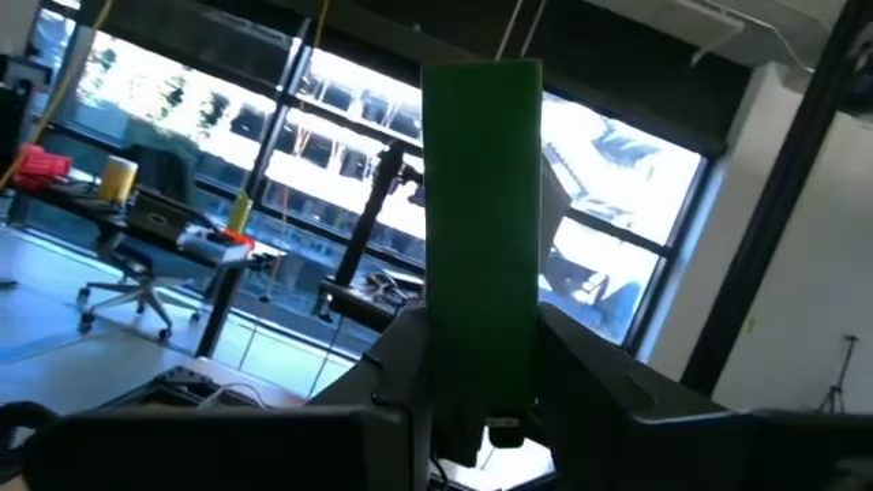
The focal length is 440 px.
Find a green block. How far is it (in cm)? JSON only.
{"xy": [483, 96], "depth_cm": 8.8}
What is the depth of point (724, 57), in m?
3.177
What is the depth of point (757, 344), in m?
2.942
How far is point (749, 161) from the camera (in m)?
3.054
